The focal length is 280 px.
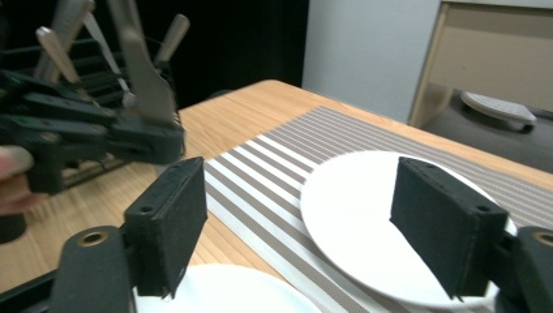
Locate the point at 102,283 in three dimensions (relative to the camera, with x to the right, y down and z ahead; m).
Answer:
(-0.031, 0.023, 0.050)

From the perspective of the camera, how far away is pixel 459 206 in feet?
0.227

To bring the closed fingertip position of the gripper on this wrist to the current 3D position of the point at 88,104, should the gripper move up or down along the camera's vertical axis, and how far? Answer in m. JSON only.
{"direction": "up", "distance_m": 0.039}

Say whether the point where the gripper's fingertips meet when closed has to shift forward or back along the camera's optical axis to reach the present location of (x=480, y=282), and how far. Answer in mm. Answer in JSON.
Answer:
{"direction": "back", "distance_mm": 43}

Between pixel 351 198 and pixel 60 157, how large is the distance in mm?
264

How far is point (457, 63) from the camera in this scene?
125.8 centimetres

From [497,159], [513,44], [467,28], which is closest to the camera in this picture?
[497,159]

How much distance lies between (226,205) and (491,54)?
1346 mm

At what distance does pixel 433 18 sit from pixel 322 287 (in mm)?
1384

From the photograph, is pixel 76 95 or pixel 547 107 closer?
pixel 76 95

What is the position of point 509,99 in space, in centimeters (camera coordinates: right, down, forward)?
(98.3, -23.7, 118.2)

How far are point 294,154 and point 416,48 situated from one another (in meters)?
1.235

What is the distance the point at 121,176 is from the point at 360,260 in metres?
0.300

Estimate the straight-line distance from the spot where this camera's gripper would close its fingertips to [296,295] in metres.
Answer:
0.132

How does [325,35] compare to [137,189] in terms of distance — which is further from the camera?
[325,35]

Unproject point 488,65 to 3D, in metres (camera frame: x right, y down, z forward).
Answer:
(0.894, -0.380, 1.180)

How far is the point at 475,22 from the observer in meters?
1.145

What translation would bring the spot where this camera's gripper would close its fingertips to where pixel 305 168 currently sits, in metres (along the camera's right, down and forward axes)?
(0.030, 0.010, 0.257)

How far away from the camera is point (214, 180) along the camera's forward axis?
351mm

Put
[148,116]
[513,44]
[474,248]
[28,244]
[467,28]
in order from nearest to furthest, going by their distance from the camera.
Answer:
[474,248] < [148,116] < [28,244] < [513,44] < [467,28]

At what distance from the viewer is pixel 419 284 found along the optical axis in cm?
22.8

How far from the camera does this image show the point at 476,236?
2.58 inches

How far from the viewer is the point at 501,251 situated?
64mm

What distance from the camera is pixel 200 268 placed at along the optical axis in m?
0.223

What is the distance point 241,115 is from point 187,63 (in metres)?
0.905

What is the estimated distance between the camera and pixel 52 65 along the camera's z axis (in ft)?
0.802
